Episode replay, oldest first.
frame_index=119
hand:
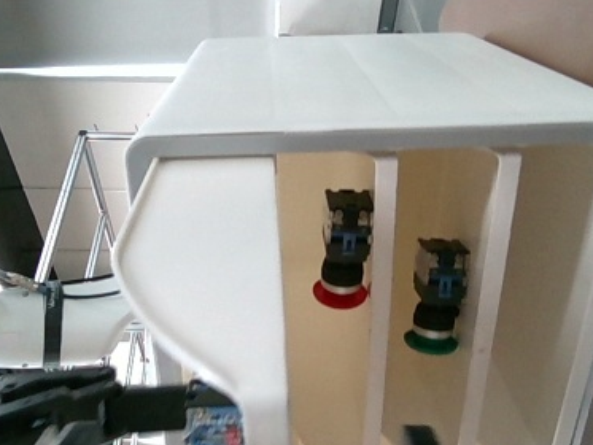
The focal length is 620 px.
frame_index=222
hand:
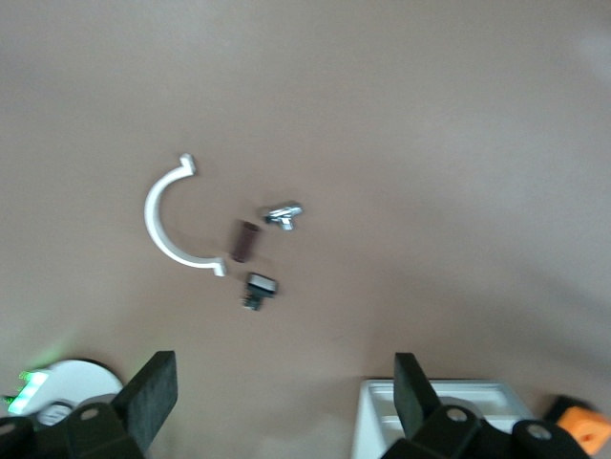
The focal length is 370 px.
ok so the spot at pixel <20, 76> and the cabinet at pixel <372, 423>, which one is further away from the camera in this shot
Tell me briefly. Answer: The cabinet at pixel <372, 423>, by depth.
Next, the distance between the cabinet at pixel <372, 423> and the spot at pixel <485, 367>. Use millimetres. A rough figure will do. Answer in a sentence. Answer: I'd say 260 mm.
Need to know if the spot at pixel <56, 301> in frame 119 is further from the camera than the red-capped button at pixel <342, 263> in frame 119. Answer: Yep.
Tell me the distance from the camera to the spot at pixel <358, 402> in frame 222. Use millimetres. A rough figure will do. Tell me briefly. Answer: Estimated at 744 mm.
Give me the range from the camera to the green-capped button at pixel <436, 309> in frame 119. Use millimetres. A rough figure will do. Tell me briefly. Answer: Maybe 433 mm.
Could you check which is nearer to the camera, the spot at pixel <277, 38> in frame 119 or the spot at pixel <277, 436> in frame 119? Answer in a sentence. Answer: It's the spot at pixel <277, 436> in frame 119.
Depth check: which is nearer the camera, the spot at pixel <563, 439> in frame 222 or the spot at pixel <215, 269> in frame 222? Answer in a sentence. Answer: The spot at pixel <563, 439> in frame 222 is nearer the lens.
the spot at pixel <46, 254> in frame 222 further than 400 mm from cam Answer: Yep.
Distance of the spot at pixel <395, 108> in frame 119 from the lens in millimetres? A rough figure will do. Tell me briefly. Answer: Around 349 mm.
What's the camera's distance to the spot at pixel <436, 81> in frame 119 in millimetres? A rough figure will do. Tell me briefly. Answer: About 416 mm from the camera.
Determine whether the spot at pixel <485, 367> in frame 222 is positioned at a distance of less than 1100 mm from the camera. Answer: Yep.
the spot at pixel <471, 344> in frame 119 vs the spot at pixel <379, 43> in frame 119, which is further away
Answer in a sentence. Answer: The spot at pixel <379, 43> in frame 119 is the more distant one.
